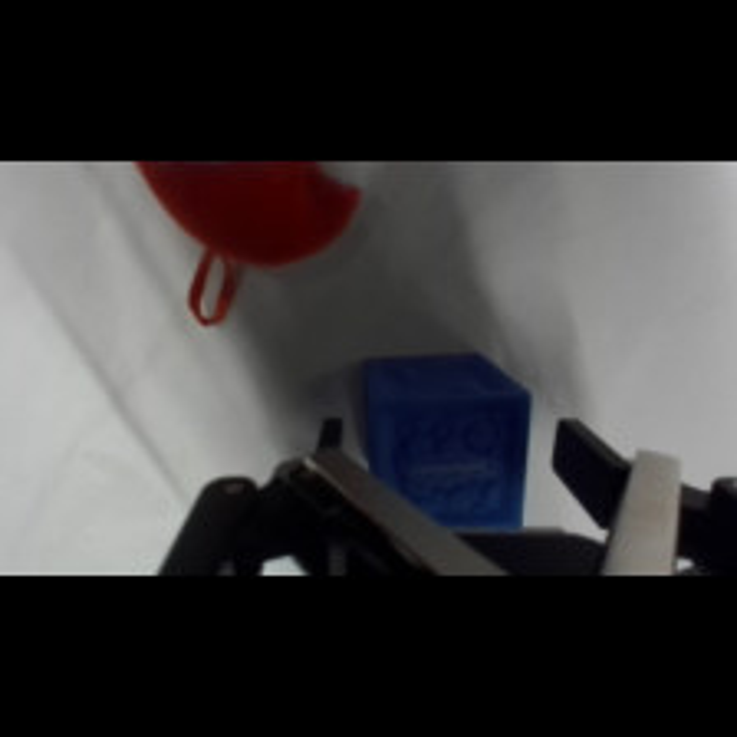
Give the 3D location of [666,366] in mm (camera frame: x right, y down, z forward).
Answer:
(135, -3, 182)

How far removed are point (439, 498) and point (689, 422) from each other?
0.14m

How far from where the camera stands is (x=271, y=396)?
0.583ft

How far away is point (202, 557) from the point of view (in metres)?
0.08

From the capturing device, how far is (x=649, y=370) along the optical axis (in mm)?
182

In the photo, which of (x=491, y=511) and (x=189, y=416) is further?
(x=189, y=416)

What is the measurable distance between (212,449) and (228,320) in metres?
0.06

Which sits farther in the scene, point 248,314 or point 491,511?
point 248,314

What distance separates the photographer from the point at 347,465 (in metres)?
0.10

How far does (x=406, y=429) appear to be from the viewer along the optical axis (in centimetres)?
13.6

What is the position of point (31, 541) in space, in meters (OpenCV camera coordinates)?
(-0.165, 0.082, 0.194)

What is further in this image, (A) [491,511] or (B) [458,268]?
(B) [458,268]

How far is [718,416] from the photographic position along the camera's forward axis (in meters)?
0.19

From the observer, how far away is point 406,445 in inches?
5.40

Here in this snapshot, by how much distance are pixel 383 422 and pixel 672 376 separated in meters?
0.14

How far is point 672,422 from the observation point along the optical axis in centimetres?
19.0

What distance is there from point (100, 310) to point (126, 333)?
0.01 m

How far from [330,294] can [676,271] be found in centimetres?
14.7

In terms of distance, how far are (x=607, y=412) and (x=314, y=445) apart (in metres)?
0.14

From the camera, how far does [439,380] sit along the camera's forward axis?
151 mm

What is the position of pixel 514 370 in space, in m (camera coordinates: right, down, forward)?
(0.065, -0.002, 0.179)
